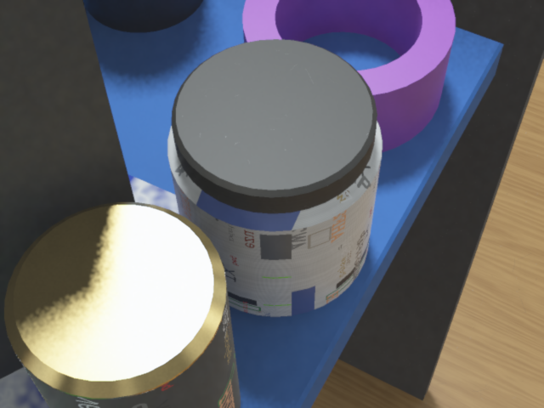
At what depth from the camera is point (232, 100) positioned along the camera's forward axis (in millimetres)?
343

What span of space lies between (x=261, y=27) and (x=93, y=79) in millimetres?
175

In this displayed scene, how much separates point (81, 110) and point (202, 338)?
86 mm

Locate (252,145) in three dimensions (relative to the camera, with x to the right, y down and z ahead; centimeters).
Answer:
(-0.8, -2.2, 33.0)

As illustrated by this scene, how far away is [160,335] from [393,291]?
0.78 meters

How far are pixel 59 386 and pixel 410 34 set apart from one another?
28.8 cm

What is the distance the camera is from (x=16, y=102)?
0.27 m

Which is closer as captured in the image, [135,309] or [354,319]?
[135,309]

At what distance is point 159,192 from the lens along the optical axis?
1.441ft

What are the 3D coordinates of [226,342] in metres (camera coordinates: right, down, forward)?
(-0.016, 0.048, 0.299)

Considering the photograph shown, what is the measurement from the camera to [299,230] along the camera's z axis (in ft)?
1.09

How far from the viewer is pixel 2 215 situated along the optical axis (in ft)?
1.00

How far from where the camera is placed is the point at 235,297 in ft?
1.26

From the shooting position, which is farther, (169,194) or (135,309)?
(169,194)

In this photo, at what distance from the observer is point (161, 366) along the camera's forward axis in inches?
10.52

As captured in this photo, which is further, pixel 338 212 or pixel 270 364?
pixel 270 364

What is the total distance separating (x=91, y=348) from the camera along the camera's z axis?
271 mm
